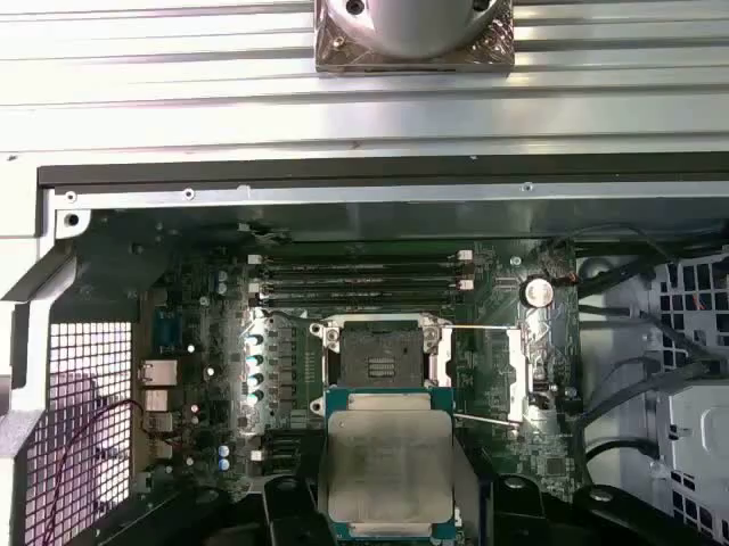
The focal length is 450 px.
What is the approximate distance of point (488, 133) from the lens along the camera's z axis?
0.360 metres

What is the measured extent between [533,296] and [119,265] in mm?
266

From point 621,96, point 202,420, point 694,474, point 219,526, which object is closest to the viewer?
point 219,526

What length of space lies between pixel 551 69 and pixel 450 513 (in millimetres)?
350

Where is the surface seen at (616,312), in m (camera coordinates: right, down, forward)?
(0.192, 0.026, 0.338)

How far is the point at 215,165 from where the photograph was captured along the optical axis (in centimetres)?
18.5

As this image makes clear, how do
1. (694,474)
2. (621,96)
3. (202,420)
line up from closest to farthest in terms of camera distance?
1. (694,474)
2. (202,420)
3. (621,96)

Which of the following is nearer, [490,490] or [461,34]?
[490,490]

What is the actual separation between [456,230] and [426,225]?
0.087ft

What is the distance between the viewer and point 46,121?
36.4cm

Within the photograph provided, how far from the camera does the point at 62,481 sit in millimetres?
225

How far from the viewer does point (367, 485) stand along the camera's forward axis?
15.3 centimetres

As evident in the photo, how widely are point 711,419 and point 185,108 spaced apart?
1.358ft

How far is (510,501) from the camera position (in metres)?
0.107

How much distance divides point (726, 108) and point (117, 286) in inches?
17.92

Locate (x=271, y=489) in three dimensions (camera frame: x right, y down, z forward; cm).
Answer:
(-2.2, 5.2, 11.1)

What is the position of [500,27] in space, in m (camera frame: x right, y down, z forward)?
(0.110, -0.198, 0.353)

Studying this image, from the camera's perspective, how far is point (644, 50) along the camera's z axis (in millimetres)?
362

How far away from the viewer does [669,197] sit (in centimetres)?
18.2

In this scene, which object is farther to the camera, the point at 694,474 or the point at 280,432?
the point at 280,432

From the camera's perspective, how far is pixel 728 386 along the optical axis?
0.240 meters

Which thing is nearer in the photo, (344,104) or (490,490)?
(490,490)

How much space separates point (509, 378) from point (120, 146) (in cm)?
35.3
